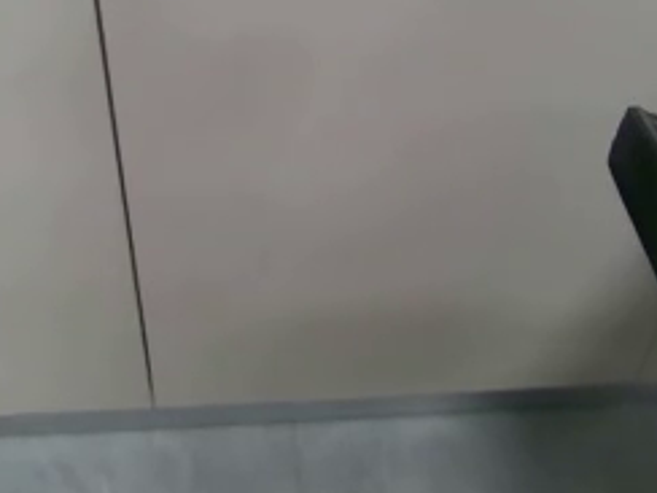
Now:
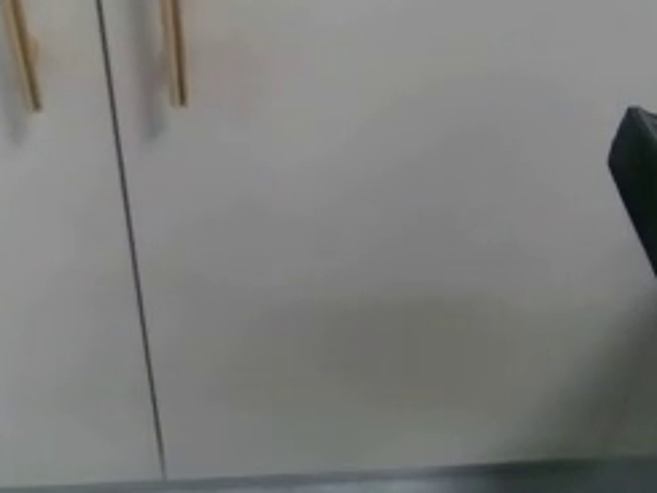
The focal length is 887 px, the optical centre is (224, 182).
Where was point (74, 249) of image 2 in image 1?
[45, 109]
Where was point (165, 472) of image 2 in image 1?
[154, 401]
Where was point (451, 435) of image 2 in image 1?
[471, 355]
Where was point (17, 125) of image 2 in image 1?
out of view
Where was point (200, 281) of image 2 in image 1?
[191, 154]
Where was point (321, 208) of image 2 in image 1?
[329, 59]
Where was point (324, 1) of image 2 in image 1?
out of view
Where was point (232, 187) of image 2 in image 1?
[227, 29]
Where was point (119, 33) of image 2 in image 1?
out of view
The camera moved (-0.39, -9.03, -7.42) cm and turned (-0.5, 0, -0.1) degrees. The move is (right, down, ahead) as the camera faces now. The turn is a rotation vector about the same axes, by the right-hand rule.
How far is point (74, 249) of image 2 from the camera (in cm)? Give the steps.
In image 1: (45, 109)
Lens distortion: small
Corrected for the turn = (45, 109) rotated by (0.5, 0, 0.1) degrees = (45, 101)
Disparity in y = 101 - 249 = -148 px
Pixels from centre = 101 - 182 = -81 px
Depth = (focal length · move down - pixels from centre · move ahead) / disparity = (887 · (-9.03) - (-81) · (-7.42)) / (-148) = (-8009.61 - 601.02) / (-148) = -8610.63 / (-148) = 58.2 cm
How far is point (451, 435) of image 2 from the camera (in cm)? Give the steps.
In image 1: (471, 355)
Lens distortion: small
Corrected for the turn = (471, 355) rotated by (0.5, 0, 0.1) degrees = (470, 347)
Disparity in y = 347 - 435 = -88 px
Pixels from centre = 347 - 182 = 165 px
Depth = (focal length · move down - pixels from centre · move ahead) / disparity = (887 · (-9.03) - 165 · (-7.42)) / (-88) = (-8009.61 - (-1224.3)) / (-88) = -6785.31 / (-88) = 77.1 cm
